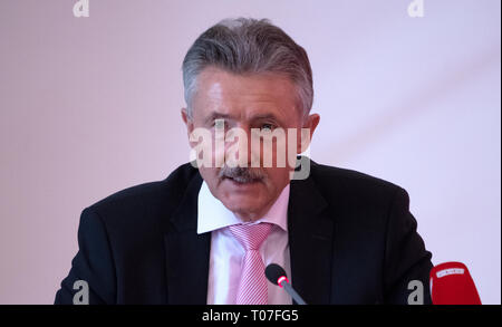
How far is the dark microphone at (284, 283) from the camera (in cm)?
339.5
